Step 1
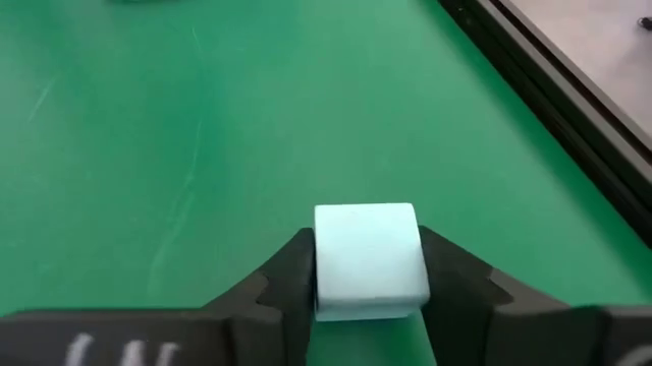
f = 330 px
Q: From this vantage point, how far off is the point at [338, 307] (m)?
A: 0.089 m
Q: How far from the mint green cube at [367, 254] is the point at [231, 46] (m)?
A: 0.143 m
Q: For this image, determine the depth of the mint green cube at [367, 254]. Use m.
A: 0.092 m
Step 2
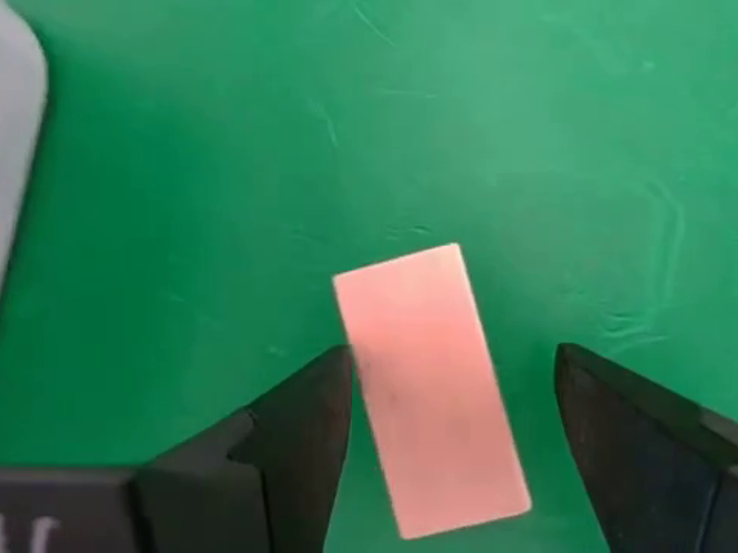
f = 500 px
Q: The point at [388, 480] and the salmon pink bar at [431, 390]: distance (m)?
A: 0.022 m
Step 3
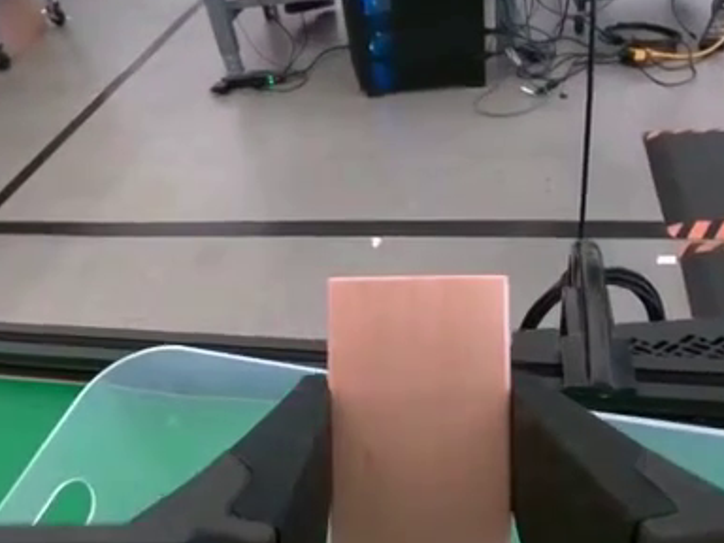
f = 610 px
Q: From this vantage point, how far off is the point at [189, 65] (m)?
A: 2.793 m
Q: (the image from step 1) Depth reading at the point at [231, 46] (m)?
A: 0.178 m
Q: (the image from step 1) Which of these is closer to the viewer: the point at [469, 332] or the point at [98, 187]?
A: the point at [469, 332]
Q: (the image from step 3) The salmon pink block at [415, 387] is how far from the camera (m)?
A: 0.097 m
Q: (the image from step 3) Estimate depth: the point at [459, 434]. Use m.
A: 0.096 m
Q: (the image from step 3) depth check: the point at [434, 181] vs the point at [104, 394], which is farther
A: the point at [434, 181]
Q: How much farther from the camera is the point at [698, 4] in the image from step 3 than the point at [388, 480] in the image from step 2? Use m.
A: 2.363 m
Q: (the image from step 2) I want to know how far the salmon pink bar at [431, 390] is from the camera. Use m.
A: 0.108 m
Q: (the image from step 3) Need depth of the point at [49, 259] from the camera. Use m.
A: 1.824 m
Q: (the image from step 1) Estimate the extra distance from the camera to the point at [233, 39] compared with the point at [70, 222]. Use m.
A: 0.059 m
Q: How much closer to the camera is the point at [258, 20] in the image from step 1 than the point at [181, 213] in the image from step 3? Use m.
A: 1.721 m
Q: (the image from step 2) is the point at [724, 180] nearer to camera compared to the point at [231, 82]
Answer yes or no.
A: yes
